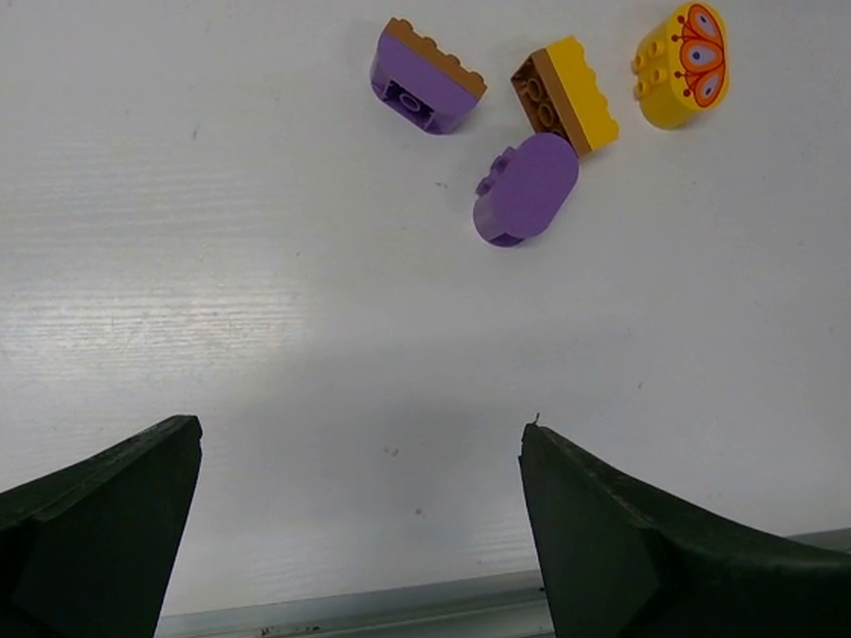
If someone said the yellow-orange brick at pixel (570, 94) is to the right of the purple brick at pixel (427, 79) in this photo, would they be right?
Yes.
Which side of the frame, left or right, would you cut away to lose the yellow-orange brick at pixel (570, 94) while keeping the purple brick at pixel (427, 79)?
Right.
